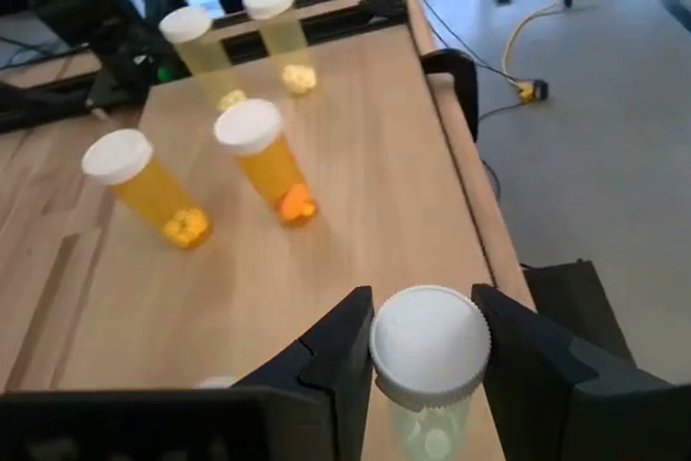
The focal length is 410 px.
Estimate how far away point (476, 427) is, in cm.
15.0
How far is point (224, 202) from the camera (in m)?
0.228
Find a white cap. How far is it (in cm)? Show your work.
Pixel: (117, 158)
Endpoints: (90, 175), (145, 138)
Size in pixels = sqrt((145 - 90)^2 + (175 - 138)^2) = 66 px
Physical size ≈ 2.6 cm
Distance from the camera = focal length * physical size / size in pixels = 410 * 2.6 / 66 = 16.2 cm
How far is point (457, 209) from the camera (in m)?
0.202
